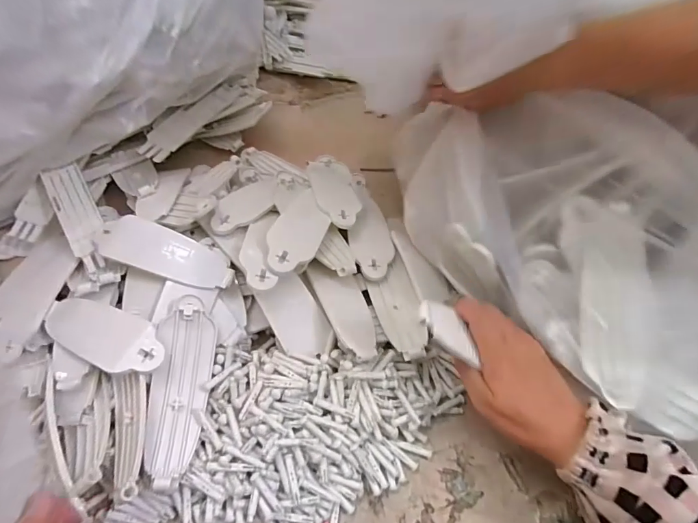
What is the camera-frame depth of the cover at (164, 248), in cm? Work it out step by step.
Edges: (103, 230), (233, 276)
True size across the view ≈ 14.2 cm
Size in pixels = √((233 − 103)² + (276 − 230)²) = 138 px
Focal length ≈ 410 px
Depth = focal length × true size ÷ size in pixels = 410 × 14.2 ÷ 138 = 42.2 cm
